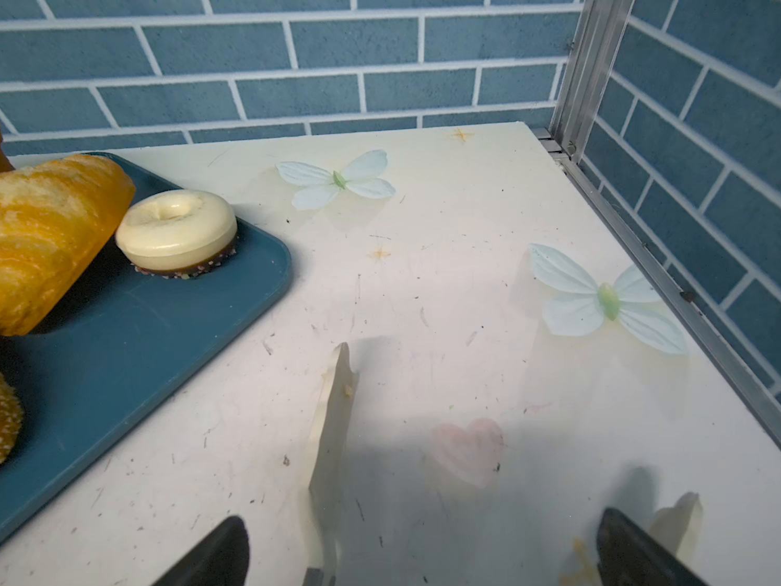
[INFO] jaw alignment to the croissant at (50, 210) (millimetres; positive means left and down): [194, -56]
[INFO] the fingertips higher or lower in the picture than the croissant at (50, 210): lower
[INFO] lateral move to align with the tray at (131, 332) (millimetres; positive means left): 165
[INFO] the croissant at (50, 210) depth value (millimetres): 189
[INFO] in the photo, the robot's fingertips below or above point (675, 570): above
